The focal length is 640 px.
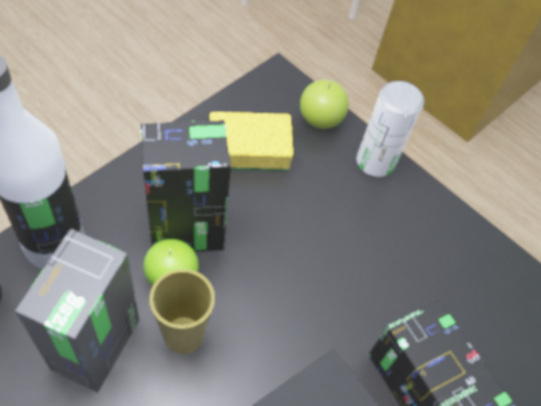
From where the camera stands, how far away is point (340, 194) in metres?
0.868

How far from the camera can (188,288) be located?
27.29 inches

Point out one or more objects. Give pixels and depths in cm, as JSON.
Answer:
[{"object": "can", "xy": [389, 127], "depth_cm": 80.4}, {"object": "box", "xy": [82, 310], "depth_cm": 56.8}]

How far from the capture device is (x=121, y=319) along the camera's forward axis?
667mm

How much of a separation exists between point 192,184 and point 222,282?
160 mm

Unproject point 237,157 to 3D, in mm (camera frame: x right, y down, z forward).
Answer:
(-44, -59, 848)

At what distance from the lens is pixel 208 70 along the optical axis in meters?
2.109

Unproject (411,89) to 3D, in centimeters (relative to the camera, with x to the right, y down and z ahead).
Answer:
(16.9, -13.7, 80.0)

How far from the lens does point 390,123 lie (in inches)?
31.42

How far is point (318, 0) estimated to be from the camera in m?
2.343

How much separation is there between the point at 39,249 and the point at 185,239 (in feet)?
0.554

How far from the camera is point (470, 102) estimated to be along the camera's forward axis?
194.7 cm

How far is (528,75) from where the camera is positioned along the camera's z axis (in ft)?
6.616
